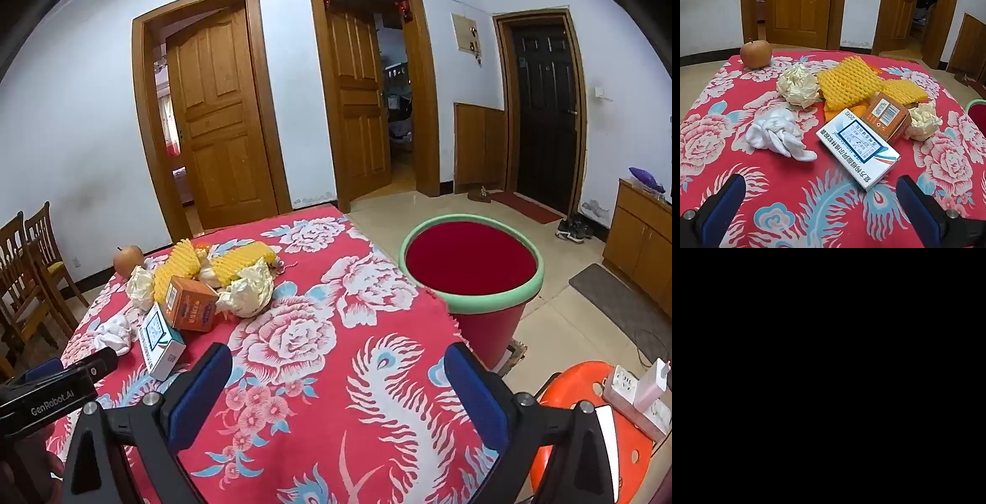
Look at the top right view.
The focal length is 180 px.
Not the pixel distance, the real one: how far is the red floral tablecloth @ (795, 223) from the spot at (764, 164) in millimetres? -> approximately 77 millimeters
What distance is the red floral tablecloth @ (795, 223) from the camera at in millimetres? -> approximately 147 millimeters
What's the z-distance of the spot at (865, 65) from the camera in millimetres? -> approximately 263 millimeters
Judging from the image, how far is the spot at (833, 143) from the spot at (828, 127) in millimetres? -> approximately 22 millimeters
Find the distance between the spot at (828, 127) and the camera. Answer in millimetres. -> approximately 213 millimeters
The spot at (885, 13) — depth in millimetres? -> approximately 1546 millimeters
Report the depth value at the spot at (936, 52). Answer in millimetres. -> approximately 1912 millimeters
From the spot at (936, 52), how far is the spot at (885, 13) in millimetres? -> approximately 902 millimeters
